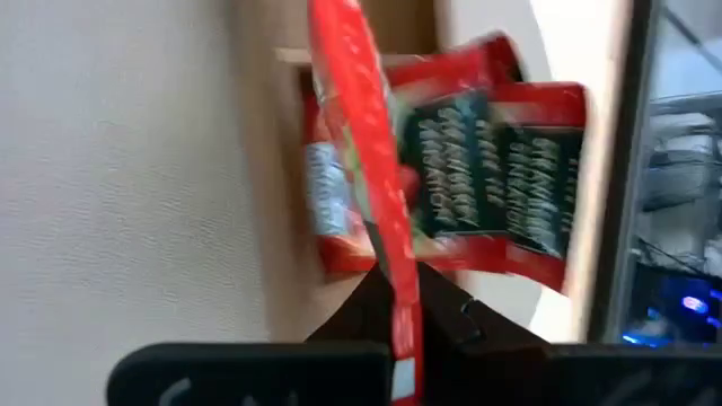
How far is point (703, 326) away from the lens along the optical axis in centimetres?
168.7

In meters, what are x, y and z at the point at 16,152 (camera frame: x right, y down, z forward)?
(-0.112, -0.017, 0.116)

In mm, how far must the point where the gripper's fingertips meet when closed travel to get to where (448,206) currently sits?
25

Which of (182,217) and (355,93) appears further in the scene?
(182,217)

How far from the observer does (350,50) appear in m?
0.075

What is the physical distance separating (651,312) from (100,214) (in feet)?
7.756

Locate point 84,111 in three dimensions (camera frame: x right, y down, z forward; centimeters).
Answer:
(-9.6, -3.2, 12.4)

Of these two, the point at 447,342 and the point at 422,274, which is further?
the point at 422,274

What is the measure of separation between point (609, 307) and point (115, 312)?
335 millimetres

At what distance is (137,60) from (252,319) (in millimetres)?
112

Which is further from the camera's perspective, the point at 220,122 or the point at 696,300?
the point at 696,300

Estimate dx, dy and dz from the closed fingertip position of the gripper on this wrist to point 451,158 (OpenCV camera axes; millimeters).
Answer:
(17, -33, 2)

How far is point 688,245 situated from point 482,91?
244.4cm

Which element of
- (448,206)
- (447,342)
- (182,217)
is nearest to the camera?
(447,342)

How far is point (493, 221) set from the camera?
114 millimetres

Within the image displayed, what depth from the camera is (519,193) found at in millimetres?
110

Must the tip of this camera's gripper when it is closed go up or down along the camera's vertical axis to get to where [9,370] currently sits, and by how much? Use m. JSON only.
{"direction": "down", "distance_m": 0.036}

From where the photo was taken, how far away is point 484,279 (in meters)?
0.233

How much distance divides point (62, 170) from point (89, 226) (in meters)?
0.020

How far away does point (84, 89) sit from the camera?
0.405ft

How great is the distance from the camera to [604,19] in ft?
0.935

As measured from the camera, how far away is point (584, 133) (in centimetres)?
9.9

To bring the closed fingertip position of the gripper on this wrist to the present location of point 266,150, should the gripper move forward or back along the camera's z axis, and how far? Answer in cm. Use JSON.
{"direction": "forward", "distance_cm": 4.7}

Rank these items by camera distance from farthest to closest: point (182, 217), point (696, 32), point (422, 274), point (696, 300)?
point (696, 32), point (696, 300), point (182, 217), point (422, 274)

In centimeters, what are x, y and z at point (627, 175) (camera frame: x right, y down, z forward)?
(21.7, -2.4, 29.4)

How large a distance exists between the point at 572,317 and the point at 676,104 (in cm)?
242.8

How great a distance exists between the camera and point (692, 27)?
2224mm
